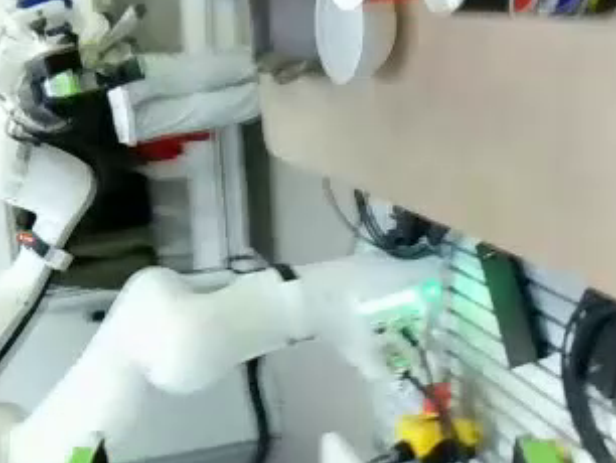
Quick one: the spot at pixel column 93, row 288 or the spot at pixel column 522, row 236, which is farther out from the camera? spot at pixel column 93, row 288
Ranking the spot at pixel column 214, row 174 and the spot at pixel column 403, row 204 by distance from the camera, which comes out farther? spot at pixel column 214, row 174
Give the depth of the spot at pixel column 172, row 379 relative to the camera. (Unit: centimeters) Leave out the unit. 87.6
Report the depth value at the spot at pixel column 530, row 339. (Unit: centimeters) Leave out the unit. 76.0
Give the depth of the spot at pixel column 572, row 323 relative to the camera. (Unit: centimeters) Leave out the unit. 66.6
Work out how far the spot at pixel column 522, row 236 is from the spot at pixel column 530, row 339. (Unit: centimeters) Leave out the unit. 26.7
